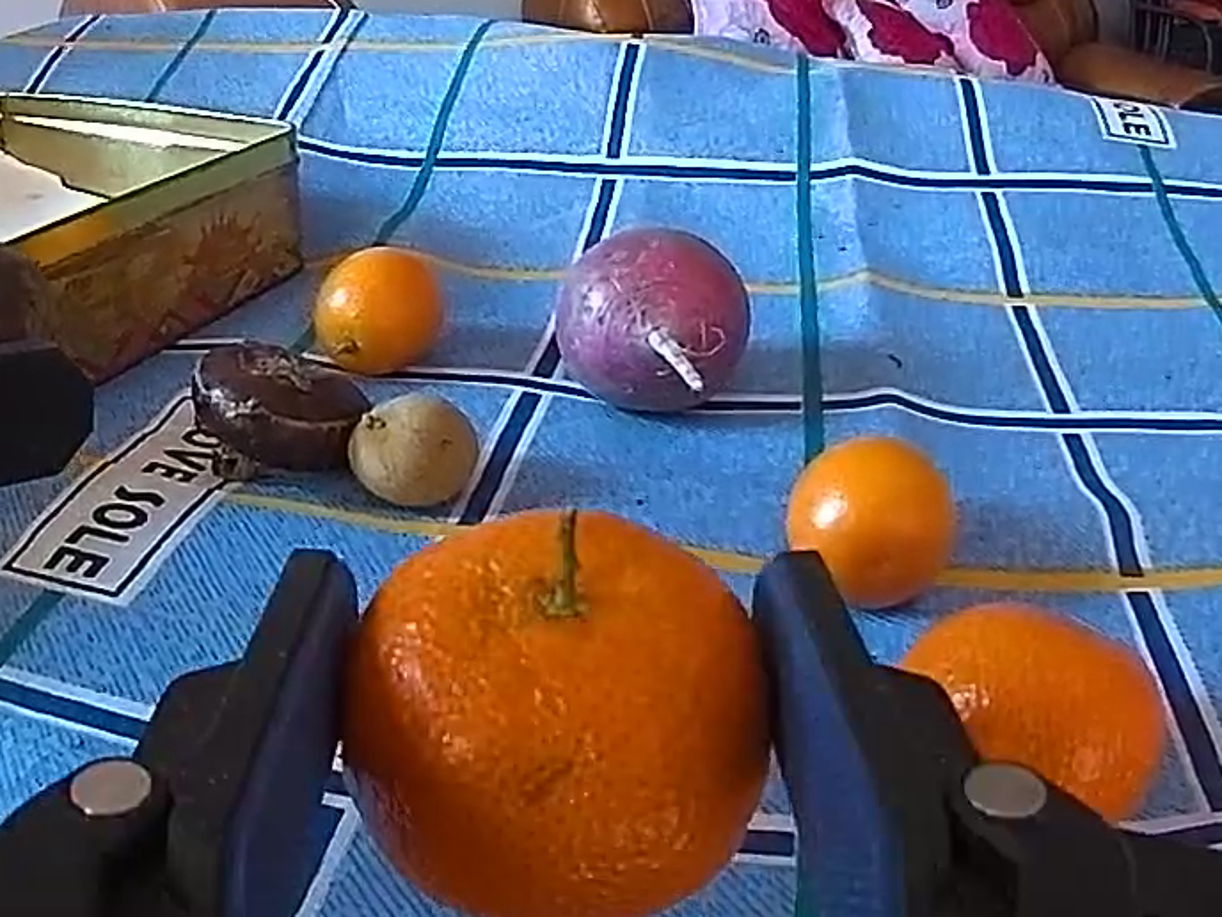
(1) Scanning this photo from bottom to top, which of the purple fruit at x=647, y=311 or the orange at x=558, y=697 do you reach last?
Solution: the purple fruit
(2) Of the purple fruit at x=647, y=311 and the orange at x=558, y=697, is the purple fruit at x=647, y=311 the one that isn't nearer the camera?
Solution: yes
